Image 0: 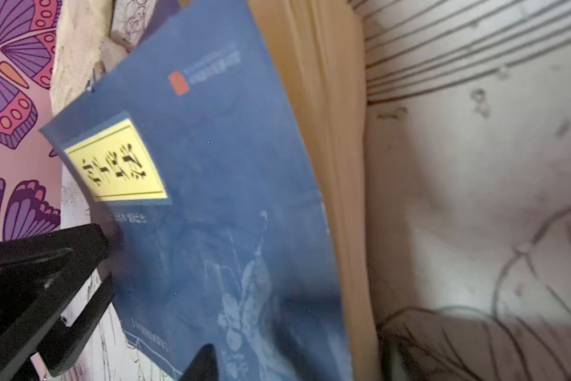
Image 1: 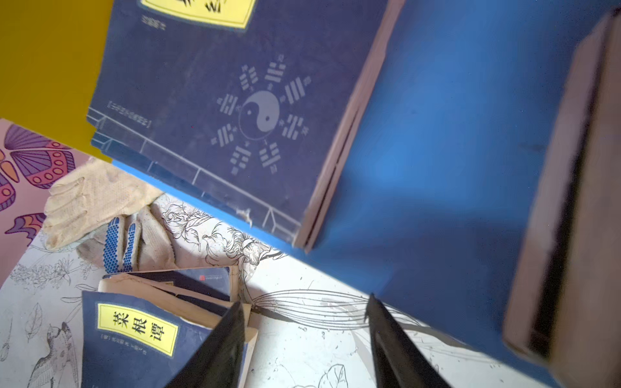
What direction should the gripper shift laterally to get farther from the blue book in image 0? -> right
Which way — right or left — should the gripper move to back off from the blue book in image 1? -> right
